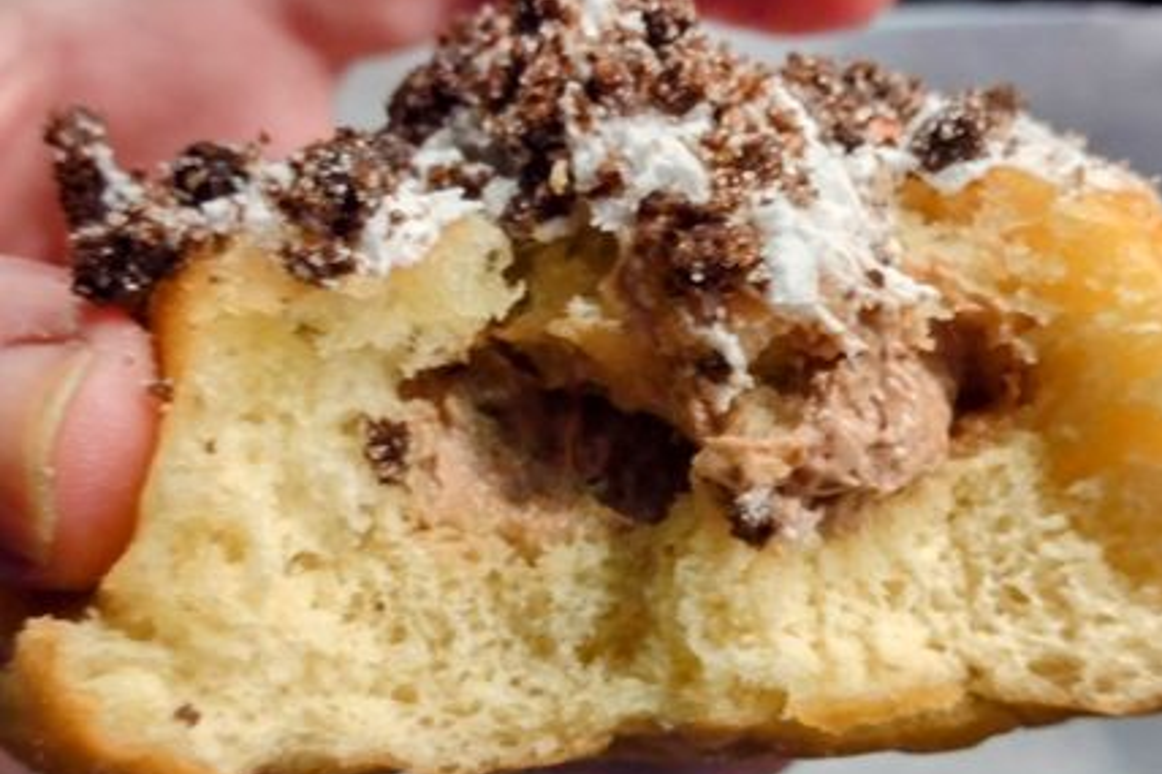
measured depth of the doughnut crumb topping @ x=658, y=196 (inches)	7
